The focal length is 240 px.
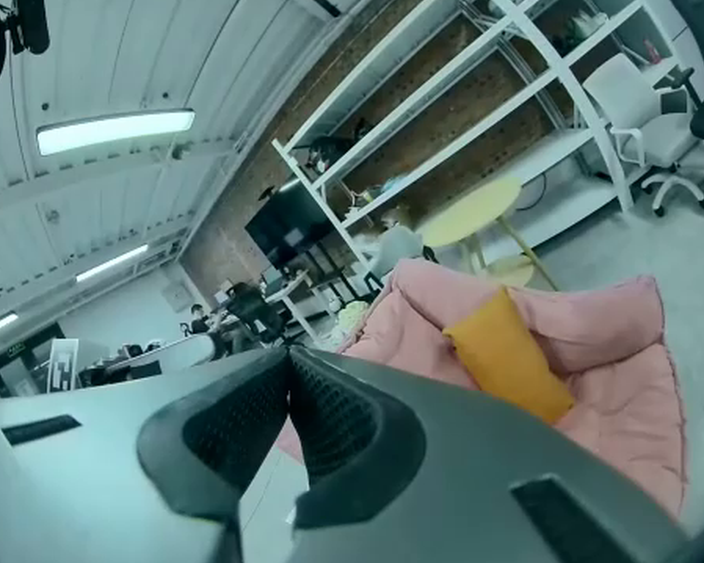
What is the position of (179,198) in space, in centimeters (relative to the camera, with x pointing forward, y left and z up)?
(296.7, 271.8, 126.4)

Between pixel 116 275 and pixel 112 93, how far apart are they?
401.6 centimetres

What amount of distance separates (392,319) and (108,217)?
352.4 cm

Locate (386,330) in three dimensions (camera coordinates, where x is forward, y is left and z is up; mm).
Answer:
(612, -87, -121)

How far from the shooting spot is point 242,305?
2.599m

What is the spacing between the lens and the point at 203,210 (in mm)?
3383

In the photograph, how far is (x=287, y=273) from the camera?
126.80 inches

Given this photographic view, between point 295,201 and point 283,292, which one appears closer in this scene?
point 295,201

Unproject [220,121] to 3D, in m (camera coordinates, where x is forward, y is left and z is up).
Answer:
(2.083, 1.485, 1.863)

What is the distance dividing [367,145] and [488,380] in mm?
1672

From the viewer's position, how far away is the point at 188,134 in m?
1.879

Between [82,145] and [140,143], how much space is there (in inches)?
37.50

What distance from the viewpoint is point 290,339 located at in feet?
10.208

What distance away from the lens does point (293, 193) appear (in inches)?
91.95

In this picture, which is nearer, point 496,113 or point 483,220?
point 483,220

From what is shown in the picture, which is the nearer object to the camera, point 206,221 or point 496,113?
point 496,113

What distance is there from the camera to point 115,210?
1966 mm

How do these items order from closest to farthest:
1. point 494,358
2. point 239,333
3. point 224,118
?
point 494,358, point 224,118, point 239,333

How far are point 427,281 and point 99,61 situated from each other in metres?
2.199

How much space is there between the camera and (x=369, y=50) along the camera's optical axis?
1.617 metres

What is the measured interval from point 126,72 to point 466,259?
8.388 feet

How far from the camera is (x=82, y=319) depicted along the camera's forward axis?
8.777 feet

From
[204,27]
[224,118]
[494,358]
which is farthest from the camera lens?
[224,118]
